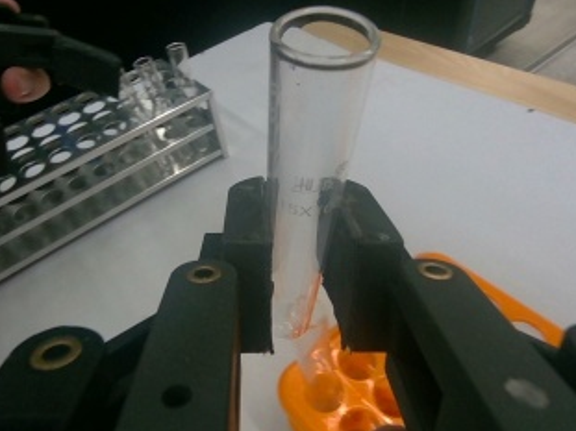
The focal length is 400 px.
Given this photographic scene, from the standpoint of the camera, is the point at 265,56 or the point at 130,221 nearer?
the point at 130,221

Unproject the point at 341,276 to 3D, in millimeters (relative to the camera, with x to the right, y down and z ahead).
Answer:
(11, 13, 86)

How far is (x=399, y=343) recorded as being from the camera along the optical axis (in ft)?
0.259

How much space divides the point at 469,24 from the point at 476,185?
1469 millimetres

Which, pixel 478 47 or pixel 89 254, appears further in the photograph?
pixel 478 47

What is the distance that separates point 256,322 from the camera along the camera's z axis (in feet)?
0.265

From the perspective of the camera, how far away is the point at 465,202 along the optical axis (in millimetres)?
326

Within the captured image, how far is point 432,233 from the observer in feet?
1.011

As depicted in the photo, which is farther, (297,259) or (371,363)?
(371,363)

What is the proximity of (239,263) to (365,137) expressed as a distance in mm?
341

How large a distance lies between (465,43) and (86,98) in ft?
5.234

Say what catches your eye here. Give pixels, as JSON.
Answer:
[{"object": "clear glass tube", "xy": [310, 169]}]

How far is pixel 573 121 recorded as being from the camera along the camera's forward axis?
1.358 ft

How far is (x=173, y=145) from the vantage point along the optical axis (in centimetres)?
35.1

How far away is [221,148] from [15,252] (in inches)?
7.74

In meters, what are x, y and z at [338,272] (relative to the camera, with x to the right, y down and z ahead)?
(0.011, 0.012, 0.087)

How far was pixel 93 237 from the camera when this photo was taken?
338 millimetres

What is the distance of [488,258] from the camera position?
289 mm
